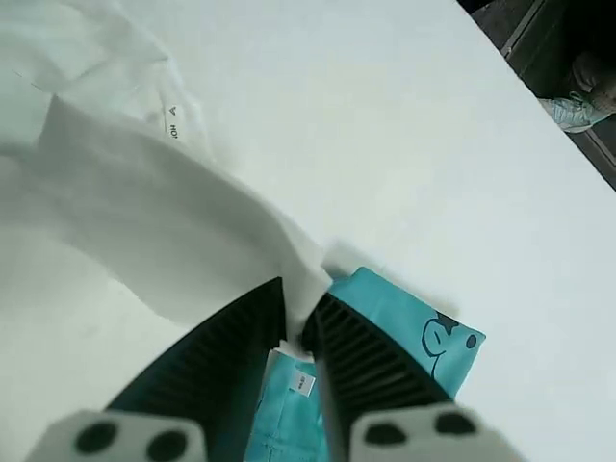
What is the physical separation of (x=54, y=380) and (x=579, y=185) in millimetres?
453

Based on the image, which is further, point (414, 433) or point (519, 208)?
point (519, 208)

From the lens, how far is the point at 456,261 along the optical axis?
0.364 meters

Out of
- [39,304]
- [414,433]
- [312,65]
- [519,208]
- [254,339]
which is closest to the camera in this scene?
[414,433]

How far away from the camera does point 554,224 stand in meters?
0.401

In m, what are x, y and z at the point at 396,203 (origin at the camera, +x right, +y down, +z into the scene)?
(0.062, -0.022, 0.345)

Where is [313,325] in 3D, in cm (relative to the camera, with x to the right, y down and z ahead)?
(-0.1, 2.6, 12.2)

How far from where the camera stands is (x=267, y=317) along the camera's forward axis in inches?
4.67

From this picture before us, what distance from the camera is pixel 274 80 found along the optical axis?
311 mm

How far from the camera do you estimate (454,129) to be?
1.196 ft

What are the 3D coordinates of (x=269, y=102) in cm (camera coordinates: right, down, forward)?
(-3.4, -9.2, 31.0)

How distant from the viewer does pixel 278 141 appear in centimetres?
31.2

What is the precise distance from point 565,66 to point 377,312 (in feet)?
4.473

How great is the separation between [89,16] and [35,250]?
149 millimetres

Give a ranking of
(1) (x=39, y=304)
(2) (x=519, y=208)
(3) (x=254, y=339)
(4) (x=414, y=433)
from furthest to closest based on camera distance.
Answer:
1. (2) (x=519, y=208)
2. (1) (x=39, y=304)
3. (3) (x=254, y=339)
4. (4) (x=414, y=433)

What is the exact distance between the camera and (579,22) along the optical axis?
1.342m

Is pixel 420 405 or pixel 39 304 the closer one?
pixel 420 405

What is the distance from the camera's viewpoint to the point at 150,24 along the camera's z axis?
0.284 meters

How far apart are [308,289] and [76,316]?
200 millimetres

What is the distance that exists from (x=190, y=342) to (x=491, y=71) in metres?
0.367

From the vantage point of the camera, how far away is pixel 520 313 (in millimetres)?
386

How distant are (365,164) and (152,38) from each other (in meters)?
0.170

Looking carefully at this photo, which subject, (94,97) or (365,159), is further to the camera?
(365,159)
